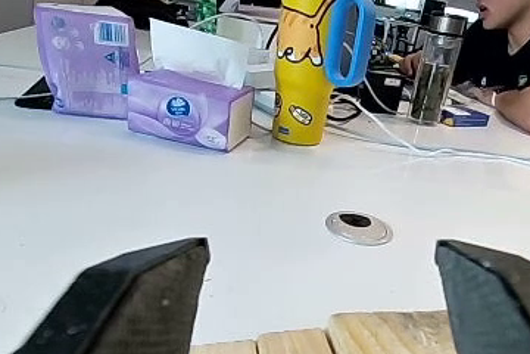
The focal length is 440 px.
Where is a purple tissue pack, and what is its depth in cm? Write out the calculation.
Location: (87, 42)
Edge pixels: (81, 115), (88, 6)
Apparent span = √((88 - 81)² + (115 - 6)²) = 109 px
Real span ≈ 11.9 cm
Depth = focal length × real span / apparent span = 440 × 11.9 / 109 = 48.0 cm
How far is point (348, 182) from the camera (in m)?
0.477
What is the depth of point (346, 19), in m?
0.505
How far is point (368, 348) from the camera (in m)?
0.211
